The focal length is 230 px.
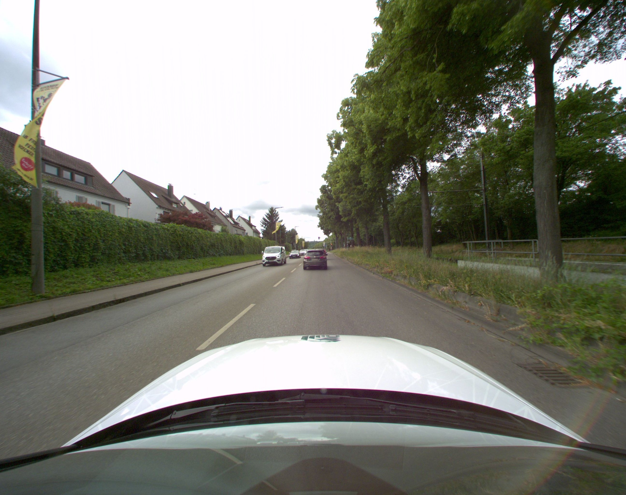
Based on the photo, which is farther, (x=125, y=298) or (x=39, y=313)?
(x=125, y=298)

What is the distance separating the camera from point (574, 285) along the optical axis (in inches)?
147

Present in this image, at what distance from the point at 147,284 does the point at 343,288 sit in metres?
9.59

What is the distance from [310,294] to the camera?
7881 mm

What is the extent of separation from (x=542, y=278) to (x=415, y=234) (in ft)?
144

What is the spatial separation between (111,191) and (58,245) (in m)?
22.0

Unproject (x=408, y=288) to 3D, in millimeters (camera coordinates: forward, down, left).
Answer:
(8135, 1450, -3155)

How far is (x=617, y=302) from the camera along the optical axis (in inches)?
125

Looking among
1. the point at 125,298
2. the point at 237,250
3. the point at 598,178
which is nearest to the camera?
the point at 125,298

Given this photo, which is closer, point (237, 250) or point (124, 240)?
point (124, 240)

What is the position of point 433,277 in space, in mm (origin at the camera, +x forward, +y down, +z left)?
(7739, 1021, -3827)

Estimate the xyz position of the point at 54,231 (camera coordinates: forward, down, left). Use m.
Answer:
(10.23, -0.63, 11.47)

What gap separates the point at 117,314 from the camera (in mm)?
6356

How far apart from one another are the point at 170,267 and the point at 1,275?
8.16m

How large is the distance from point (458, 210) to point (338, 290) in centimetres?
2688

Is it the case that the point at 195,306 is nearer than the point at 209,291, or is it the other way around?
the point at 195,306

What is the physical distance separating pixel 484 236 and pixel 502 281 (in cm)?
3458

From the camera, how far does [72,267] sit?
1098cm

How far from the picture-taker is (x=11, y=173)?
899cm

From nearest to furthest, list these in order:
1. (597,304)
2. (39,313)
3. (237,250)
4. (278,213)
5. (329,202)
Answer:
(597,304) < (39,313) < (329,202) < (237,250) < (278,213)

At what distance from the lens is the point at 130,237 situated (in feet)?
47.7

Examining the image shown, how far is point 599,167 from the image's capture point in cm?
1558

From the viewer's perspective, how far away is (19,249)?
914cm
